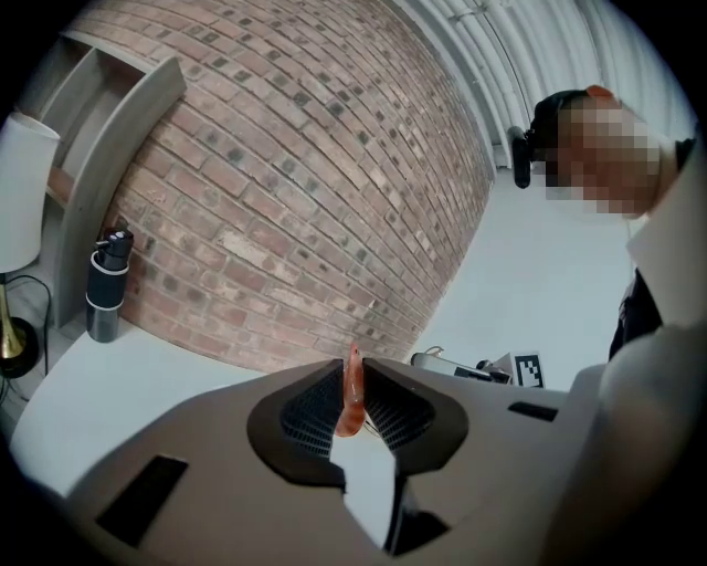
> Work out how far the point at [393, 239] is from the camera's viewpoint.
0.612 meters
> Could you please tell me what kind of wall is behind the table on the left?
A brick wall
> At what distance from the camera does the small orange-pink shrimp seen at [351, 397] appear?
0.098 meters
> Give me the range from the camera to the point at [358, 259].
0.556 meters
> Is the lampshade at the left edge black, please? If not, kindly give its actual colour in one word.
White
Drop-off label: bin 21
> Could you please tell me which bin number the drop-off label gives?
The drop-off label gives bin 21.
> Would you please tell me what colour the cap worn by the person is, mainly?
The cap is mainly black.
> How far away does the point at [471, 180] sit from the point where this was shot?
0.803 meters
